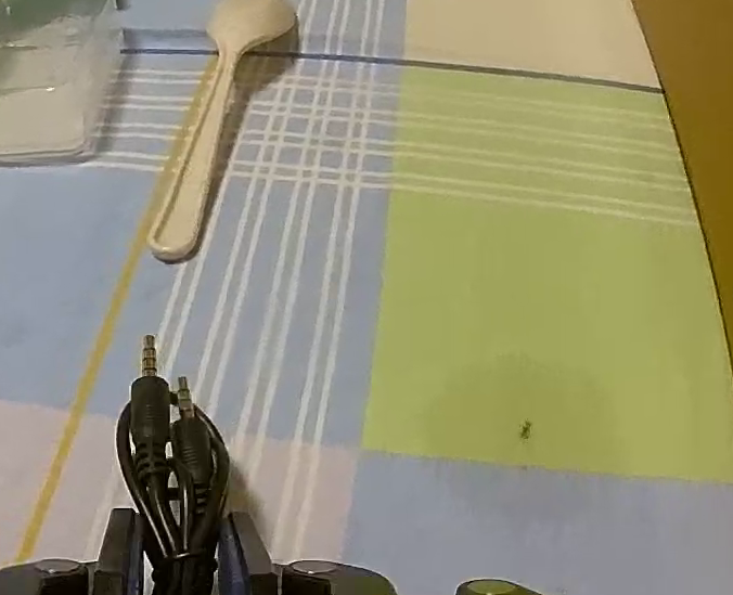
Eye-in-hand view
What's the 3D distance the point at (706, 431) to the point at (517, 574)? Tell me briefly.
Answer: Estimated: 73 mm.
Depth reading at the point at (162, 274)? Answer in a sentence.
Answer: I'd say 242 mm.
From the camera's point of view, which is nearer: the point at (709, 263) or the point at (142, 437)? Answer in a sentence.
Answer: The point at (142, 437) is closer to the camera.
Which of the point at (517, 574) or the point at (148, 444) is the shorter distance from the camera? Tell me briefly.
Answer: Going with the point at (148, 444).
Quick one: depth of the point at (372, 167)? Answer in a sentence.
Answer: I'd say 278 mm.
